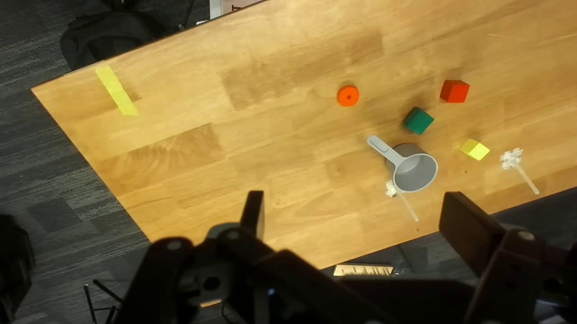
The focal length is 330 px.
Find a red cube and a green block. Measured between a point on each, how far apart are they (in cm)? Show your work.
Red cube: pixel (455, 88), depth: about 57.0 cm
Green block: pixel (417, 120), depth: about 58.8 cm
Difference in the image plane: about 8.0 cm
Depth difference = 58.8 - 57.0 = 1.8 cm
Total distance = sqrt(difference in the image plane^2 + depth difference^2) = sqrt(8.0^2 + 1.8^2) = 8.2 cm
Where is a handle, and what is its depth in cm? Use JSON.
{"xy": [377, 144], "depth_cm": 57.8}
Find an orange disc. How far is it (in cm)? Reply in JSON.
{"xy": [347, 96], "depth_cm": 57.4}
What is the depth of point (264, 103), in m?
0.576
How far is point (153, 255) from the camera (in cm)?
10.2
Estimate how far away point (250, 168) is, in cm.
63.8
